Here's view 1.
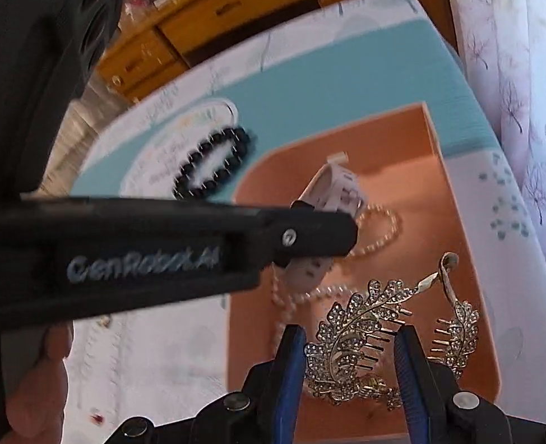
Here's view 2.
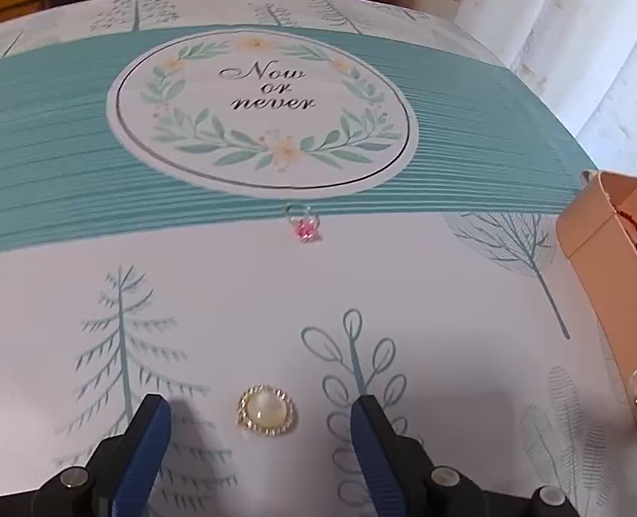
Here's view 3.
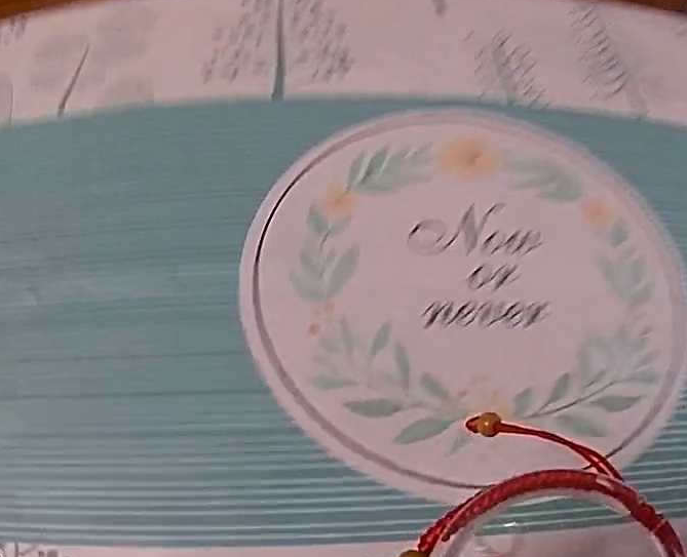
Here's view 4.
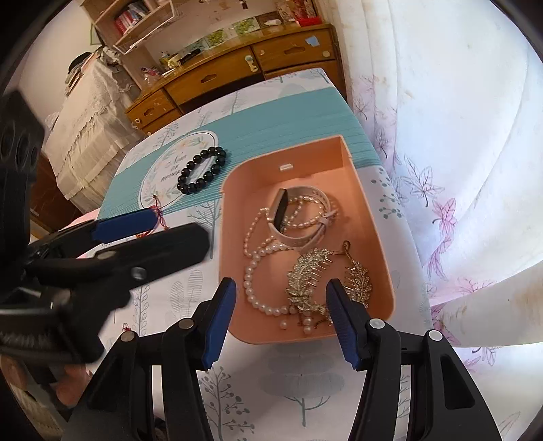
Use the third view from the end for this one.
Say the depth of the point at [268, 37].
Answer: ~28.7 centimeters
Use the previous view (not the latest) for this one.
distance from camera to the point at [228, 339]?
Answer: ~25.4 centimeters
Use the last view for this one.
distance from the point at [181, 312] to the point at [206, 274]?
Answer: ~5.8 centimeters
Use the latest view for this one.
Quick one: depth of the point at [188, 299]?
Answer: ~21.8 centimeters
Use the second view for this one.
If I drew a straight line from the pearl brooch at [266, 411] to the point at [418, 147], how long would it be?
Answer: ~18.6 centimeters
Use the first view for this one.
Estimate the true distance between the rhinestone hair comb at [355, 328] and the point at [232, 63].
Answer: ~47.8 centimeters
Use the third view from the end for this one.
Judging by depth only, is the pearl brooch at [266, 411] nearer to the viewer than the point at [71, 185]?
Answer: yes
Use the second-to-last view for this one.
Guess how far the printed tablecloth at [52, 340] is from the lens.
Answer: ~25.4 centimeters
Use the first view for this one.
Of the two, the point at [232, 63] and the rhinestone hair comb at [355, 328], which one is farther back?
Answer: the point at [232, 63]
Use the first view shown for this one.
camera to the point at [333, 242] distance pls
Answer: ~13.3 centimeters
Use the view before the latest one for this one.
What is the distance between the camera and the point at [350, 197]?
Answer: ~29.5 centimeters
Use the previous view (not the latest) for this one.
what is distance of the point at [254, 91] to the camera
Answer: ~33.8 centimeters
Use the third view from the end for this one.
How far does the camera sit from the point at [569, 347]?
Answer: ~17.7 centimeters
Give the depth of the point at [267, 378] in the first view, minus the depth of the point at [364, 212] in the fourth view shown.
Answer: -7.8 centimeters
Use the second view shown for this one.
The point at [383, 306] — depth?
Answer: ~16.1 centimeters
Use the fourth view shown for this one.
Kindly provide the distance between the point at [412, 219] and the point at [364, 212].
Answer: ~33.2 centimeters
